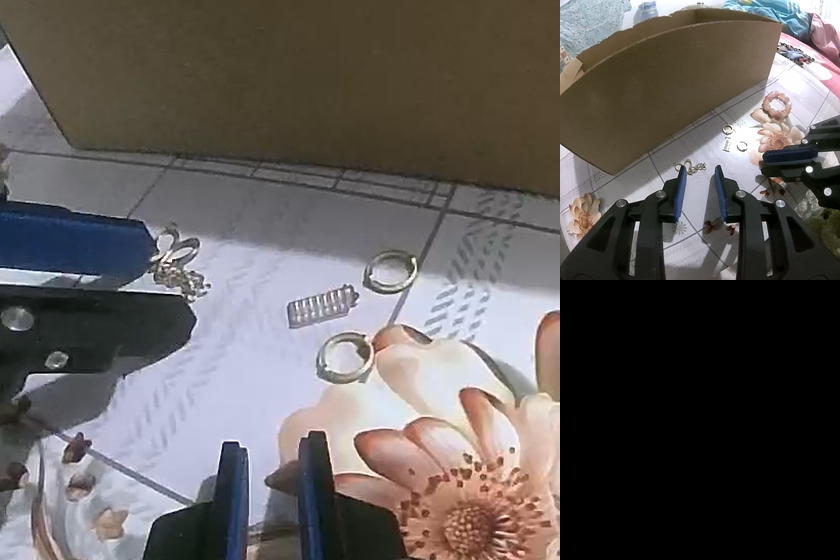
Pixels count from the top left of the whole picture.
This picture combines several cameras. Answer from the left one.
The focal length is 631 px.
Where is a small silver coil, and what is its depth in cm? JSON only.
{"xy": [322, 305], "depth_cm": 15.7}
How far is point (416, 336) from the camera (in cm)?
14.4
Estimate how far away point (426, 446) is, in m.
0.13
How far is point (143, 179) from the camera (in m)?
0.22
